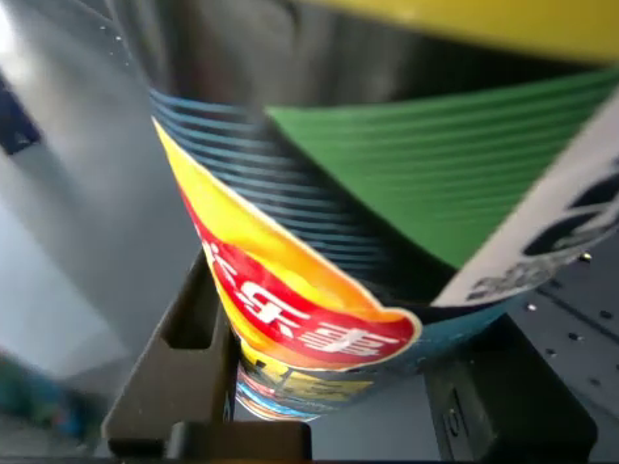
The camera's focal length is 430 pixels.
### Estimate the real-world distance between the point at (609, 446) and the point at (576, 287). Use centimetres. Round it.
9 cm

### Can you tell me which is farther away, the point at (405, 408) or the point at (609, 446)?
The farther one is the point at (405, 408).

### Depth of the point at (576, 287) from the viewer? Use centimetres. Round it.
The camera is 19 cm from the point at (576, 287).

